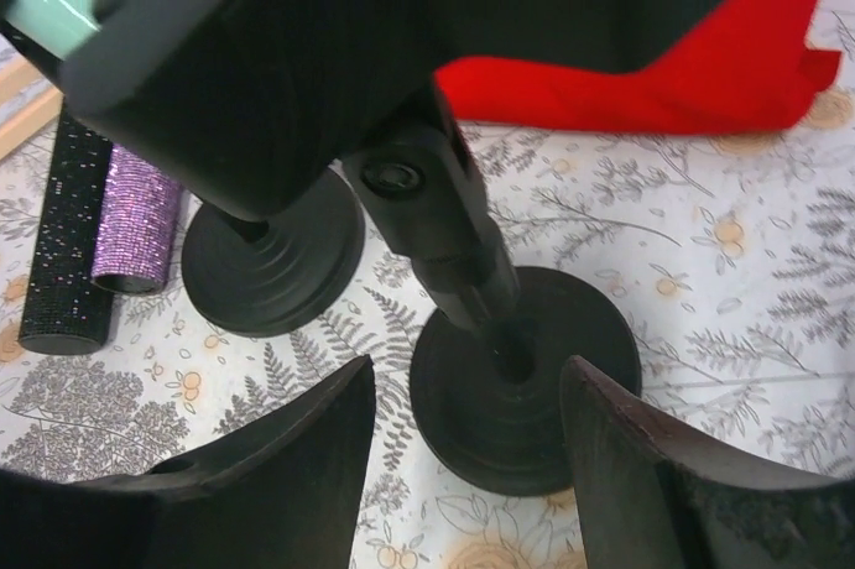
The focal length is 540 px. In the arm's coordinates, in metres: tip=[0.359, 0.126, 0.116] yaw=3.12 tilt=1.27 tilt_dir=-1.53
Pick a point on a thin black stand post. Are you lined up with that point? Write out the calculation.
Thin black stand post: at (415, 172)
Spot straight below the gripper: (517, 425)
Gap right in the picture ≈ 0.007 m, after correcting for the viewing angle (in raw pixels, the point is left of the landing spot)
Gap up in the picture ≈ 0.018 m
Picture right, in the arm's axes = (cos(yaw), sin(yaw)) = (cos(3.12), sin(3.12)) = (-1.000, 0.022)
Picture up, in the arm's axes = (-sin(yaw), cos(yaw)) = (-0.022, -1.000)
Move = gap right × picture right + gap up × picture up = 0.007 × (-1.000, 0.022) + 0.018 × (-0.022, -1.000) = (-0.007, -0.018) m
New position = tip + move = (0.359, 0.126) + (-0.007, -0.018) = (0.352, 0.108) m
Length of the move = √((-0.007)² + (-0.018)²) = 0.019 m
Lined up (within 0.02 m)? 0.019 < 0.02, so yes
